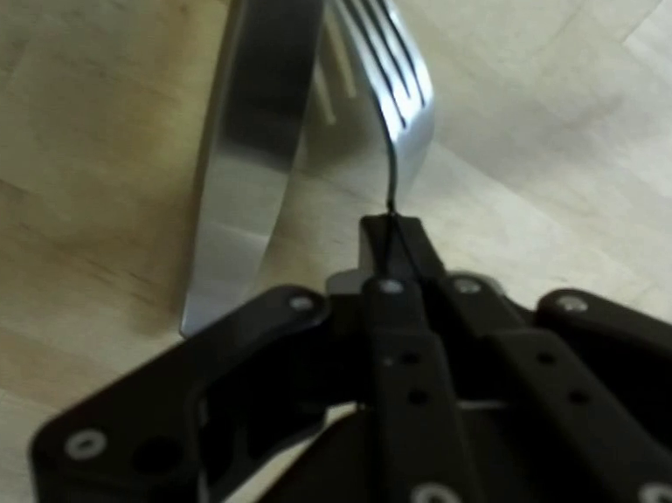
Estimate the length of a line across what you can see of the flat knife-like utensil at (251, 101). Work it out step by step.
Actual span ~ 2.4 cm
Edges: (211, 93), (305, 113)
Apparent span = sqrt((305 - 211)**2 + (113 - 93)**2) = 96 px
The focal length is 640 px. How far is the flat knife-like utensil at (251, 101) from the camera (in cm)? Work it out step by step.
Distance = focal length * actual span / apparent span = 640 * 2.4 / 96 = 16.0 cm
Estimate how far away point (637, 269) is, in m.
0.204
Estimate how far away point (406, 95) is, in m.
0.154
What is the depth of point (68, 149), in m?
0.164
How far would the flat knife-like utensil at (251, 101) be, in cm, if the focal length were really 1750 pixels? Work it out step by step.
Distance = focal length * actual span / apparent span = 1750 * 2.4 / 96 = 43.8 cm
